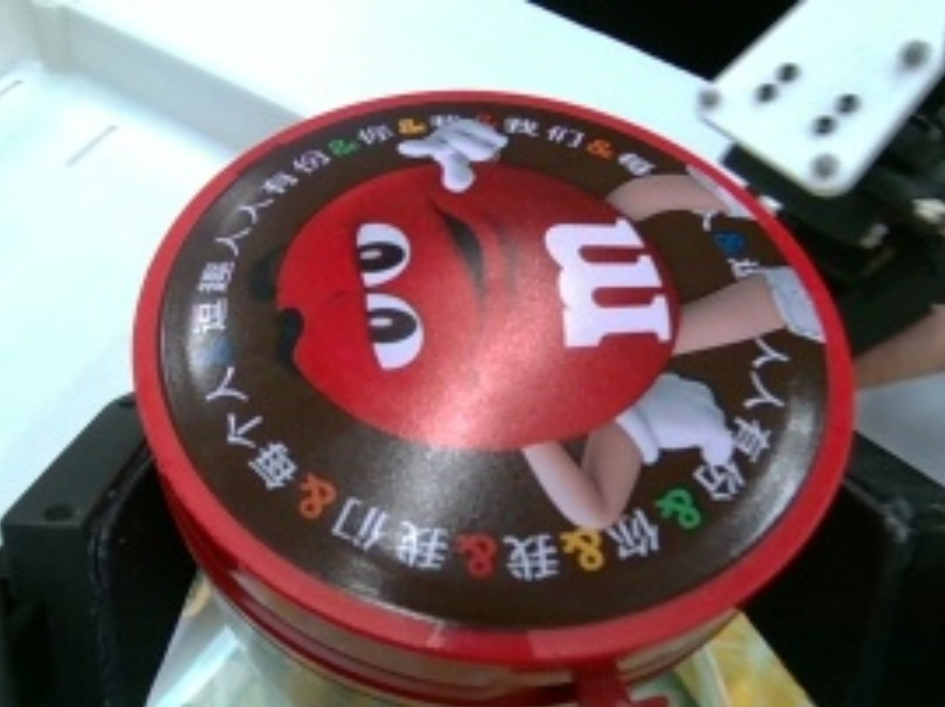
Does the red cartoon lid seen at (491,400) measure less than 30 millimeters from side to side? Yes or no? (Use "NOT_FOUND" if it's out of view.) no
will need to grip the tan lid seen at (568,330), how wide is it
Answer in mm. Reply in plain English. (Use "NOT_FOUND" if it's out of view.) NOT_FOUND
